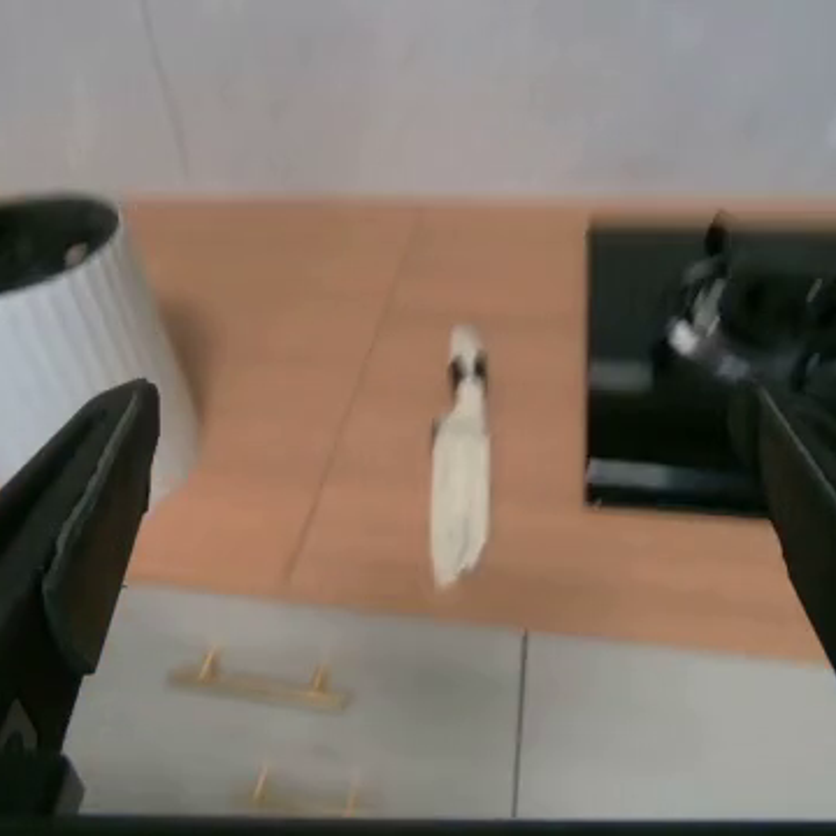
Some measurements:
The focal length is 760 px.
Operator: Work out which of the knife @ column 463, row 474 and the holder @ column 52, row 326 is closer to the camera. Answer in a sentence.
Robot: The holder is in front.
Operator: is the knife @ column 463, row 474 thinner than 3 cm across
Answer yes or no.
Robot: No
